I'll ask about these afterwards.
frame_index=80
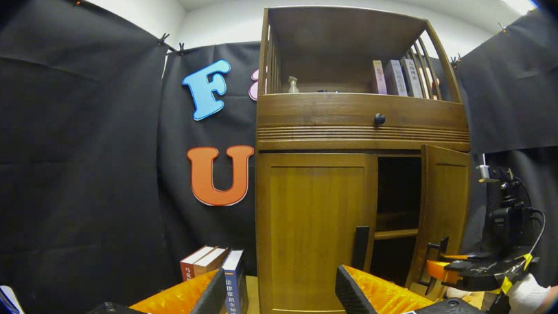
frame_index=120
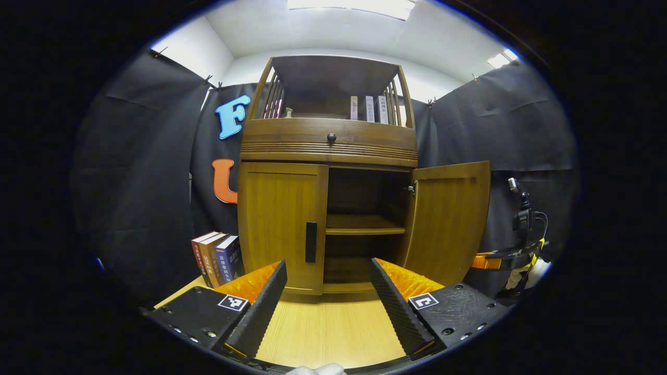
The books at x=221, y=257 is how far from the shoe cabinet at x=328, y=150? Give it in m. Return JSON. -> {"value_m": 0.530}
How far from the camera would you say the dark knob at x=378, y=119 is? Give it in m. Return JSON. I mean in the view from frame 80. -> {"value_m": 0.443}
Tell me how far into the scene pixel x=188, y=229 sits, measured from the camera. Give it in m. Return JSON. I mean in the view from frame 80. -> {"value_m": 0.916}
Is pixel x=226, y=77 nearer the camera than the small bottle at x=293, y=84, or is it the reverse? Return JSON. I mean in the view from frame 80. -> {"value": "small bottle at x=293, y=84"}
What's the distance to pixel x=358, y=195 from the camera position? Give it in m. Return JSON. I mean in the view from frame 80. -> {"value_m": 0.450}
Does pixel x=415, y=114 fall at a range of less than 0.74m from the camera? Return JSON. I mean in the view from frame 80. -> {"value": true}
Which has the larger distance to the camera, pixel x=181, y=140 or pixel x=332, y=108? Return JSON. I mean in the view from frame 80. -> {"value": "pixel x=181, y=140"}
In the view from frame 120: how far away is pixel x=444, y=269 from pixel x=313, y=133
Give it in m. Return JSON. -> {"value_m": 0.537}
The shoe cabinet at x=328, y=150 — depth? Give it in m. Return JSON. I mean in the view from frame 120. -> {"value_m": 0.452}
